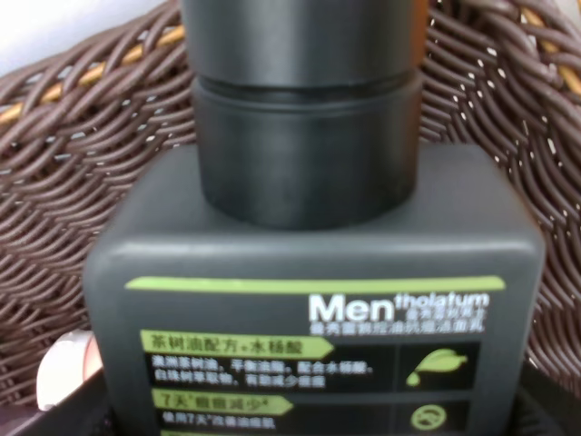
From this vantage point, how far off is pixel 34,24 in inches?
The depth is 9.9 inches.
